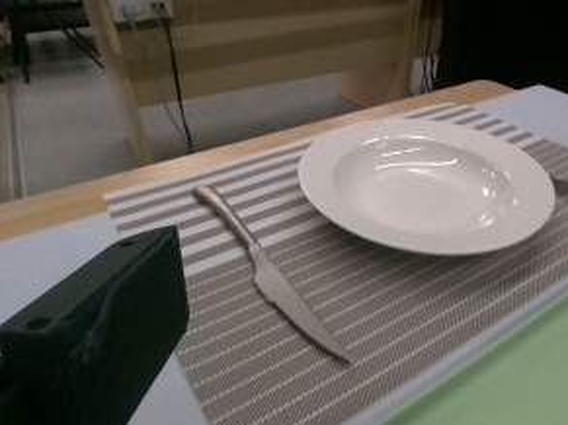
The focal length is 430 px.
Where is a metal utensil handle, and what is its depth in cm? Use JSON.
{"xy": [207, 193], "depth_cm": 37.8}
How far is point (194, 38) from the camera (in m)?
1.398
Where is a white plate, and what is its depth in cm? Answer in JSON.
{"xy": [422, 184], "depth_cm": 40.1}
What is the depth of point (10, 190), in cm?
162.2
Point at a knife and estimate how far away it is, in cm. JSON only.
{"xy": [272, 285], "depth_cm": 29.6}
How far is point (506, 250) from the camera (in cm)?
33.9
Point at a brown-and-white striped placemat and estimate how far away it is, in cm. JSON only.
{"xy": [403, 303], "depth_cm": 29.1}
